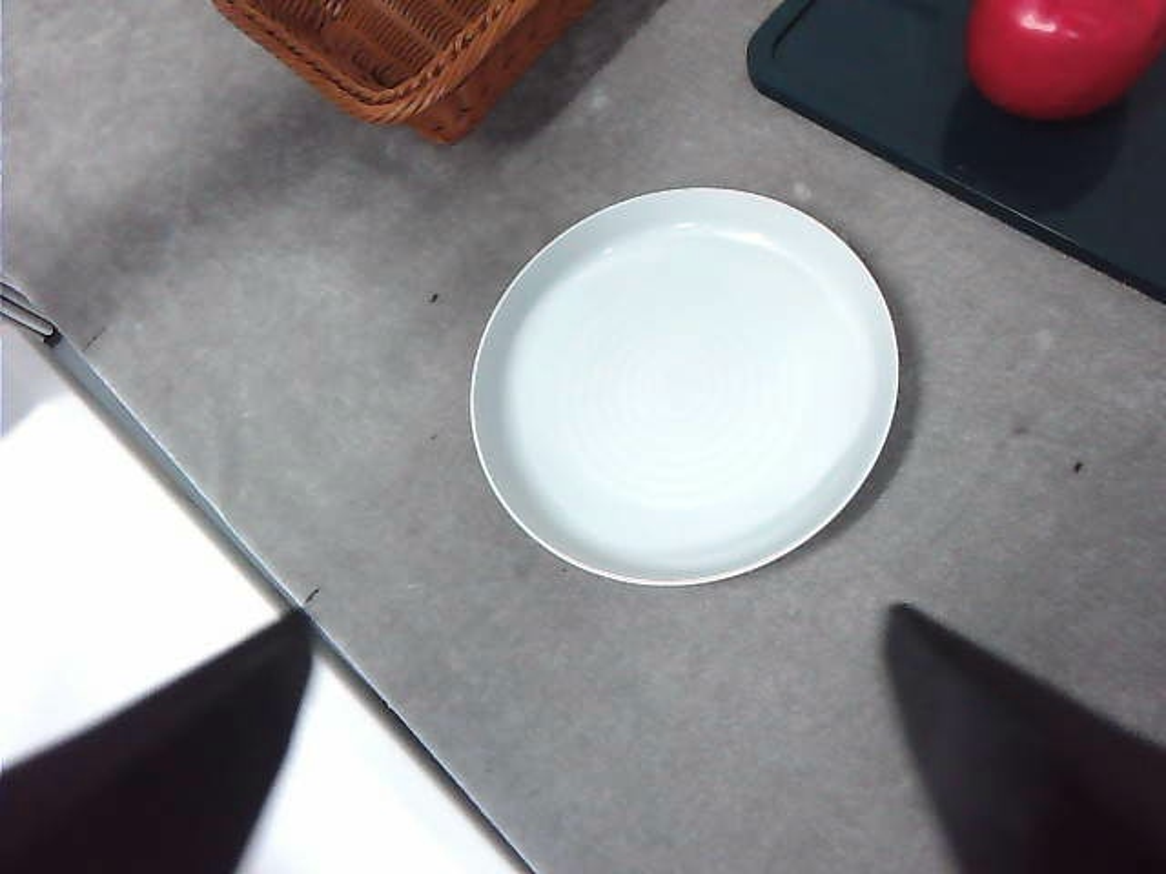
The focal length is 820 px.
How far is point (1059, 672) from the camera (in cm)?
29.6
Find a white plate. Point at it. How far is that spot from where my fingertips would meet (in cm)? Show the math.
Where the fingertips would meet: at (604, 631), depth ≈ 12.3 cm
White plate: at (685, 368), depth ≈ 37.0 cm
Forward = object depth − fingertip depth = 37.0 − 12.3 = 24.7 cm
Right of the fingertips ≈ 3.9 cm
Down from the fingertips ≈ -6.0 cm
Total distance = √(forward² + right² + down²) = √(24.7² + 3.9² + (-6.0)²) = 25.7 cm
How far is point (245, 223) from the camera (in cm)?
47.9
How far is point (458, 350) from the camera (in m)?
0.410
